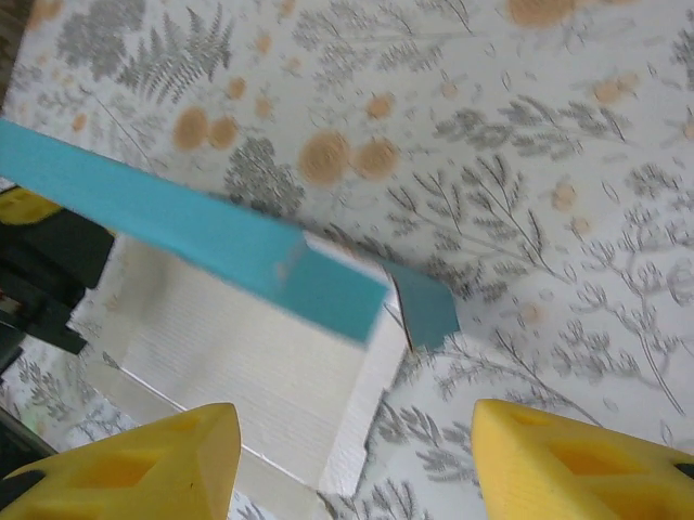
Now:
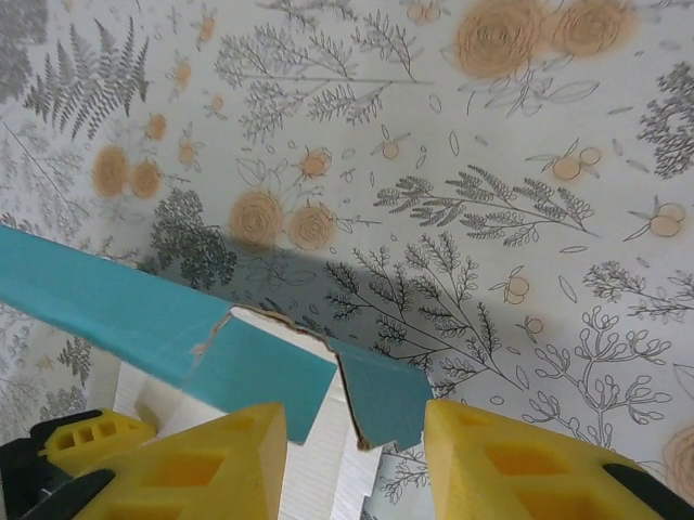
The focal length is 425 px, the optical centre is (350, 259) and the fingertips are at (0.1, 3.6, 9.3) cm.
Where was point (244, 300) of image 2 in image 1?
[310, 227]
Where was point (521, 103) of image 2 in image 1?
[565, 43]
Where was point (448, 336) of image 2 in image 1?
[500, 240]
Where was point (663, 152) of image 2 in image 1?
[693, 70]
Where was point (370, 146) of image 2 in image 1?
[430, 88]
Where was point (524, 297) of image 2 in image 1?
[570, 202]
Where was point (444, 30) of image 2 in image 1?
out of view
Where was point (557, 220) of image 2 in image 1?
[600, 134]
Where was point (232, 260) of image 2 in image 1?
[300, 193]
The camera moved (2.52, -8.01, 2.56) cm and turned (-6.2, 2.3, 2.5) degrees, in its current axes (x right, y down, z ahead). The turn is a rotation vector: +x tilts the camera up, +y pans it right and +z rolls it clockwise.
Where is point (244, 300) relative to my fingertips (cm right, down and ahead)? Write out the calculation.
Match in image 1: (310, 227)
Lens distortion: small
Without the rotation = (310, 227) rotated by (6.2, -2.3, -2.5) degrees = (290, 182)
Parallax in y = 182 - 300 = -118 px
Pixels from centre = 182 - 259 = -77 px
Depth = (focal length × move down - pixels from centre × move ahead) / parallax = (425 × (-8.01) - (-77) × 2.56) / (-118) = (-3404.25 - (-197.12)) / (-118) = -3207.13 / (-118) = 27.2 cm
Right of the camera = (x - centre x) × depth / focal length = (244 - 350) × 27.2 / 425 = -6.8 cm
Down from the camera = (y - centre y) × depth / focal length = (300 - 259) × 27.2 / 425 = 2.6 cm
Offset = (right, down, depth) - fingertips = (-6.8, 2.6, 27.2) - (0.1, 3.6, 9.3) = (-6.9, -1.0, 17.9) cm
Between the fingers? no
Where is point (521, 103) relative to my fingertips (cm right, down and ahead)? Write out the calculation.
Match in image 1: (565, 43)
Lens distortion: small
Without the rotation = (565, 43) rotated by (6.2, -2.3, -2.5) degrees = (546, -23)
Parallax in y = -23 - 103 = -126 px
Pixels from centre = -23 - 259 = -282 px
Depth = (focal length × move down - pixels from centre × move ahead) / parallax = (425 × (-8.01) - (-282) × 2.56) / (-126) = (-3404.25 - (-721.92)) / (-126) = -2682.33 / (-126) = 21.3 cm
Right of the camera ≈ 8.7 cm
Down from the camera ≈ -7.9 cm
Offset = (right, down, depth) - fingertips = (8.7, -7.9, 21.3) - (0.1, 3.6, 9.3) = (8.6, -11.5, 12.0) cm
Between the fingers? no
